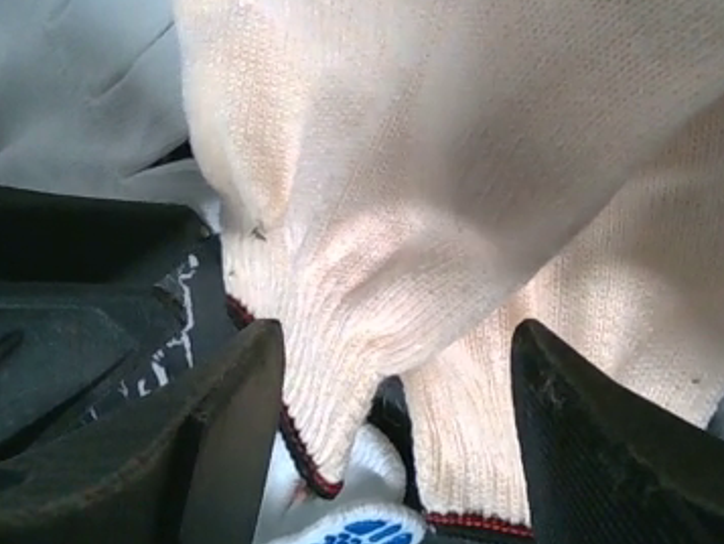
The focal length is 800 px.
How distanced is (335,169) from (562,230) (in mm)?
53

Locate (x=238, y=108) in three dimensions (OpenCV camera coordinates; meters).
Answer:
(-0.029, -0.038, 0.187)

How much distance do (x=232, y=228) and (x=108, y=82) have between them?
69 millimetres

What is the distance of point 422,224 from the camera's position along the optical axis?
16.0 centimetres

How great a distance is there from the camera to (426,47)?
15.0 centimetres

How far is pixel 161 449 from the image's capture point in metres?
0.09

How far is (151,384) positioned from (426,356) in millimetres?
177

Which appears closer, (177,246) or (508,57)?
(508,57)

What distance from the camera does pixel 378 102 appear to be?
162 millimetres

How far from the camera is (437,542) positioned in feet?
0.78

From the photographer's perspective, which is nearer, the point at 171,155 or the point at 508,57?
the point at 508,57

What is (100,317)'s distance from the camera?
18.7cm

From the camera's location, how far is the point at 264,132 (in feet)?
0.61

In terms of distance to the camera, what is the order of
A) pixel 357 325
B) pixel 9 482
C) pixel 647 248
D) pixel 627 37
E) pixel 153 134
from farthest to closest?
1. pixel 153 134
2. pixel 357 325
3. pixel 647 248
4. pixel 627 37
5. pixel 9 482

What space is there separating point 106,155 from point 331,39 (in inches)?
4.63

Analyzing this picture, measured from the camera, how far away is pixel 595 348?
0.534 ft

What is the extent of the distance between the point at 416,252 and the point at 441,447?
0.221 ft

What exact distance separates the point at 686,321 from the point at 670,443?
0.07m

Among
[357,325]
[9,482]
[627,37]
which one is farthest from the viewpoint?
[357,325]

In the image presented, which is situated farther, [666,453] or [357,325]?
[357,325]

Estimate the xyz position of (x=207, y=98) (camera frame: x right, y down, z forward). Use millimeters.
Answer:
(-37, -42, 191)

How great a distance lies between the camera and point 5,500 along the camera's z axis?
0.224 feet

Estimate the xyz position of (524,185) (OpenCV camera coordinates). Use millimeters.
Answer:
(29, -16, 143)
